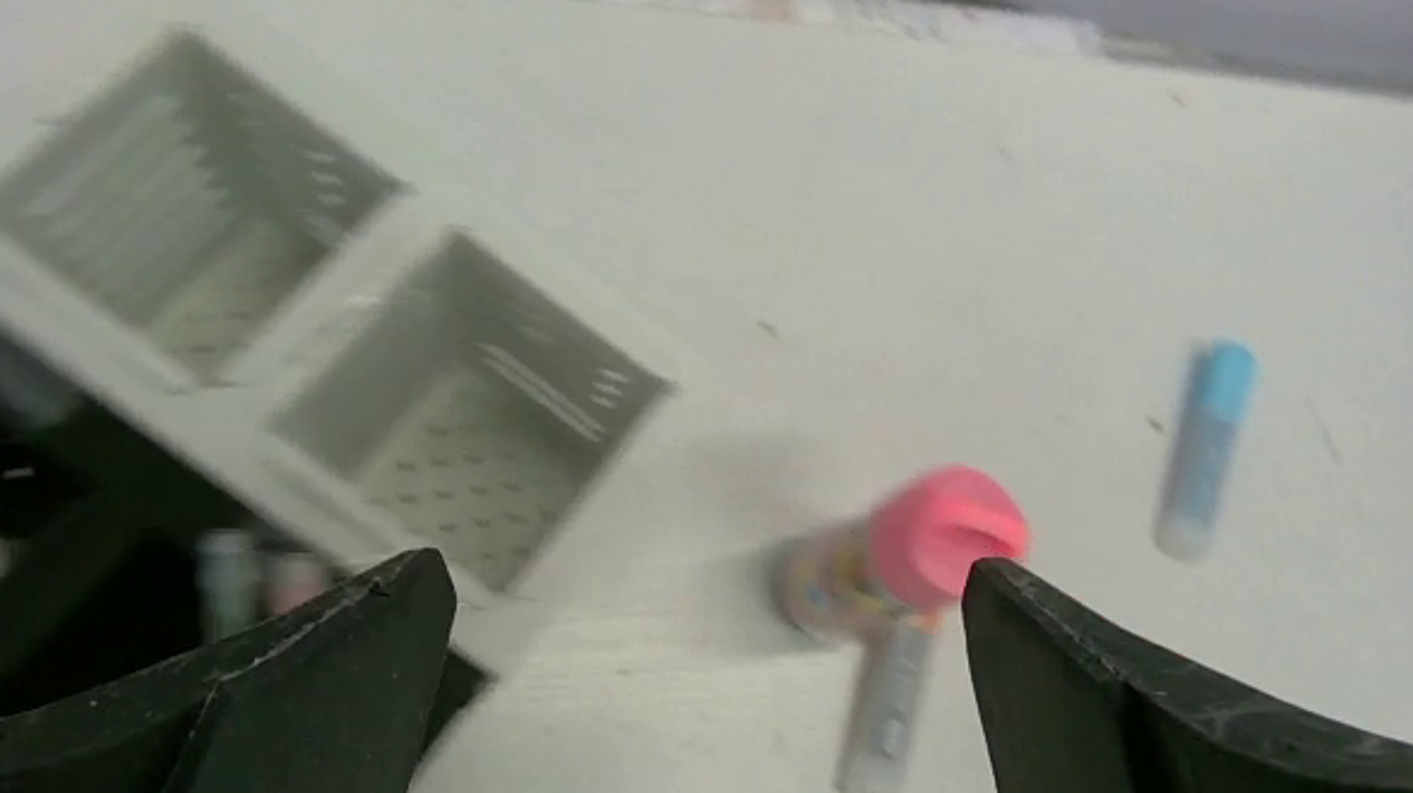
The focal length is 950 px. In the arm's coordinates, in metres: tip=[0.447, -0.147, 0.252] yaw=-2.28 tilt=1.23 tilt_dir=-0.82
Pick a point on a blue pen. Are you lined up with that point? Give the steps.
Blue pen: pixel (1226, 376)
Going straight down, the gripper lands at: (544, 702)
Gap right in the image: about 0.325 m
Gap up in the image: about 0.168 m
Image right, in the arm's axes = (cos(yaw), sin(yaw)) = (cos(-2.28), sin(-2.28)) = (-0.651, -0.759)
Image up, in the arm's axes = (-sin(yaw), cos(yaw)) = (0.759, -0.651)
Move = gap right * image right + gap up * image up = 0.325 * (-0.651, -0.759) + 0.168 * (0.759, -0.651) = (-0.084, -0.356) m
Target = tip + move = (0.447, -0.147) + (-0.084, -0.356) = (0.363, -0.503) m
Distance to move = sqrt((-0.084)^2 + (-0.356)^2) = 0.366 m
Lined up (within 0.02 m)? 0.366 >= 0.02, so no
